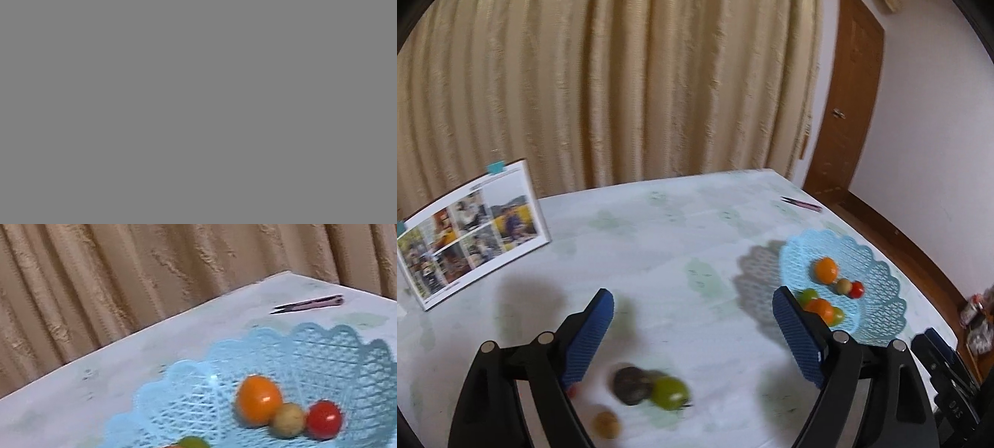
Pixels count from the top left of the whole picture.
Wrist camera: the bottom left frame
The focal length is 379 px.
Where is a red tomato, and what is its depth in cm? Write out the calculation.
Location: (323, 418)
Edge pixels: (323, 440), (326, 400)
Apparent span = √((326 - 323)² + (440 - 400)²) = 40 px
Physical span ≈ 2.8 cm
Depth = focal length · physical span / apparent span = 379 · 2.8 / 40 = 26.5 cm
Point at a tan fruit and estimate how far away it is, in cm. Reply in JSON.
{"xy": [288, 420], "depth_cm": 26.6}
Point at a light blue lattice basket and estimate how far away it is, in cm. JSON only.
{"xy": [361, 365], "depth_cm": 26.2}
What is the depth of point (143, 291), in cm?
88.8
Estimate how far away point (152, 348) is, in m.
0.54
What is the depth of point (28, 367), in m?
0.85
